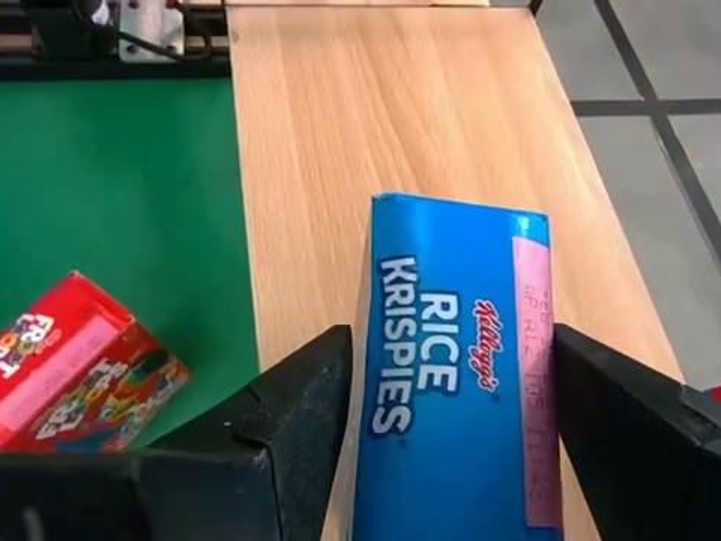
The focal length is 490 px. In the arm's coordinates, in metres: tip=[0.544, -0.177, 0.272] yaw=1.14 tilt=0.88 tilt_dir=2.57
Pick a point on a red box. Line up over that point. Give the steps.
Red box: pixel (63, 385)
Spot straight below the gripper: (460, 350)
Error right in the picture ≈ -0.143 m
Error up in the picture ≈ 0.020 m (as if seen from straight overhead; perspective puts the point's pixel below the landing spot)
Picture right, in the arm's axes = (cos(yaw), sin(yaw)) = (cos(1.14), sin(1.14)) = (0.418, 0.909)
Picture up, in the arm's axes = (-sin(yaw), cos(yaw)) = (-0.909, 0.418)
Move = error right × picture right + error up × picture up = -0.143 × (0.418, 0.909) + 0.020 × (-0.909, 0.418) = (-0.078, -0.122) m
New position = tip + move = (0.544, -0.177) + (-0.078, -0.122) = (0.466, -0.299) m
Distance to move = √((-0.078)² + (-0.122)²) = 0.145 m
Lined up before the move (within 0.02 m)? 0.145 ≥ 0.02, so no
